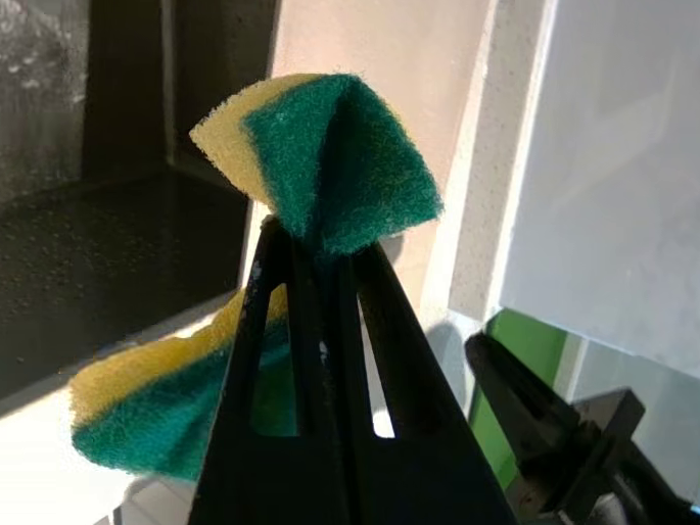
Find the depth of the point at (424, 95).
The point at (424, 95) sits about 529 mm away.

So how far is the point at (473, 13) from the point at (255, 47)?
Just about 177 mm.

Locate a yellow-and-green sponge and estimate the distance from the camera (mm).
(333, 154), 126 mm

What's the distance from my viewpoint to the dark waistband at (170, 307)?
I don't see any dark waistband in this image.

